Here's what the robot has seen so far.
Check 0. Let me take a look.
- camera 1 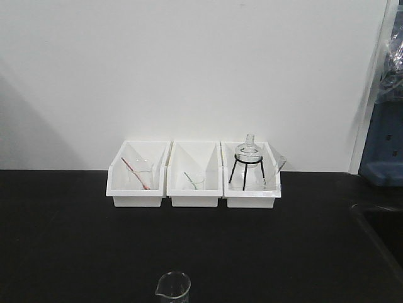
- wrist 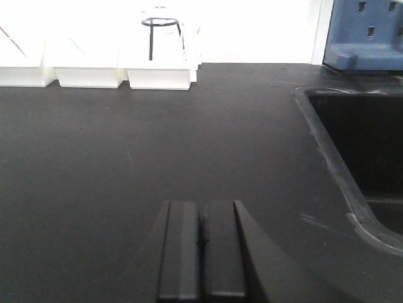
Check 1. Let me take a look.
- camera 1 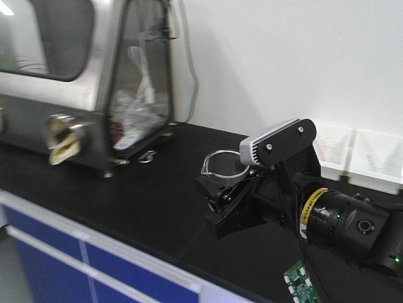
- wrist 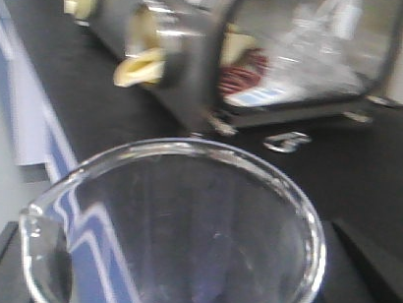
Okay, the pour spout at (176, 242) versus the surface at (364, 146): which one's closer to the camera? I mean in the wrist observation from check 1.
The pour spout at (176, 242).
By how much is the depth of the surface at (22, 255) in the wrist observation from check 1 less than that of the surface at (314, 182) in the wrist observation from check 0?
298 mm.
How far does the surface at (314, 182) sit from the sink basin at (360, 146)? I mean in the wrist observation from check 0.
387 mm.
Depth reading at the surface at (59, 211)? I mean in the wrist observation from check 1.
115 mm.
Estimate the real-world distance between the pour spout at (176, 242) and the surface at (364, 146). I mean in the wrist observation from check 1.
812 mm.
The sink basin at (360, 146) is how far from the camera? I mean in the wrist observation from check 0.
712 mm.
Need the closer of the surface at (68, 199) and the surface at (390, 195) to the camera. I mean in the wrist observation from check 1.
The surface at (68, 199).
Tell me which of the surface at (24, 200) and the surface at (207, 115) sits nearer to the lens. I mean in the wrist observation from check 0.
The surface at (24, 200).
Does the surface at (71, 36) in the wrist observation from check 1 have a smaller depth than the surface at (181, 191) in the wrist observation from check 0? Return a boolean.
False
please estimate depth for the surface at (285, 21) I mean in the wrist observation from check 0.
793 mm.
